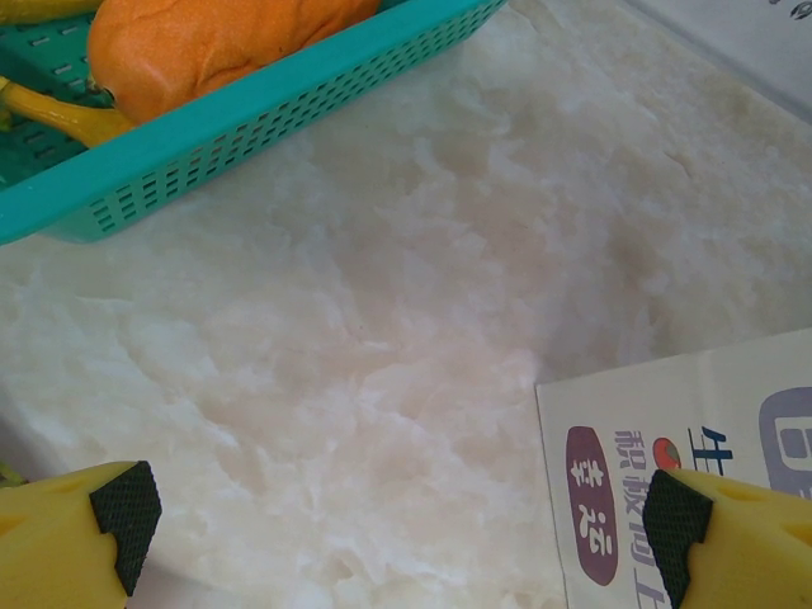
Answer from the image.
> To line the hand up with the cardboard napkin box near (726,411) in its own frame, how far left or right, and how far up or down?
right 109 mm, down 31 mm
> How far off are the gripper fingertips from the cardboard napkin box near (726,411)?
130 mm
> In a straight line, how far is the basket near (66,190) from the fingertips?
122 mm
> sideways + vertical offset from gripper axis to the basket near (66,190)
left 93 mm, up 41 mm
